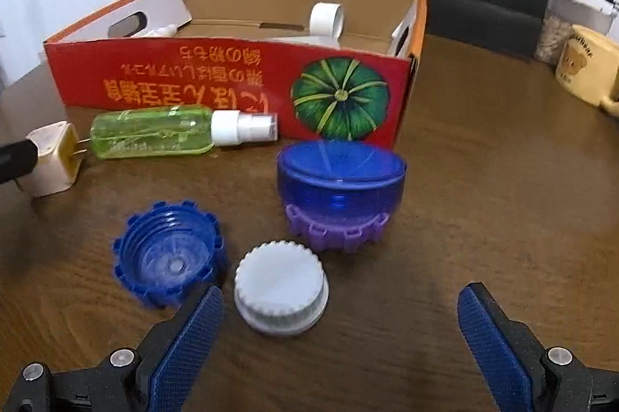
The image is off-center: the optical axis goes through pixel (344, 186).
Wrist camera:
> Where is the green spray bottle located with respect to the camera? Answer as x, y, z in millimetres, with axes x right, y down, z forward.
[-109, -31, 195]
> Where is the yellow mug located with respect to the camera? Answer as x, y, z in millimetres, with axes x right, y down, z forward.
[302, -137, 308]
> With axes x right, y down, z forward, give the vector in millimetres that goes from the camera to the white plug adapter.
[-181, -19, 165]
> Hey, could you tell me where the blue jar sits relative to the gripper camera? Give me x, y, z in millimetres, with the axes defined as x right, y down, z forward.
[0, 3, 150]
